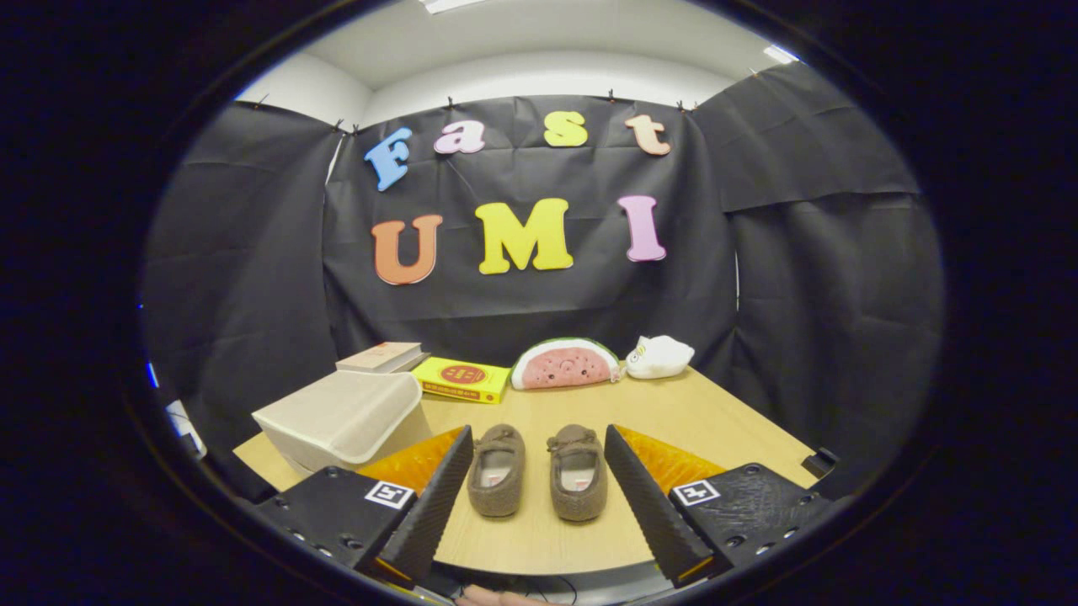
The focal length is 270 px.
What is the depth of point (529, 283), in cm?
101.5
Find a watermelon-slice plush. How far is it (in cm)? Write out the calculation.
Pixel: (564, 364)
Edges: (514, 367), (616, 358)
Apparent span = sqrt((616 - 514)^2 + (367 - 358)^2) = 102 px
True span ≈ 28.3 cm
Depth = focal length * true span / apparent span = 270 * 28.3 / 102 = 74.9 cm
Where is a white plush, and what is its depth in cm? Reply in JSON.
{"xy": [659, 356], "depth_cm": 67.7}
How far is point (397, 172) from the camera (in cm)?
99.1
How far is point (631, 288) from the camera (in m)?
1.011
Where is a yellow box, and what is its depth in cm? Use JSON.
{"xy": [462, 380], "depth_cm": 67.9}
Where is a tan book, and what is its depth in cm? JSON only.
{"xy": [383, 357], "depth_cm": 68.7}
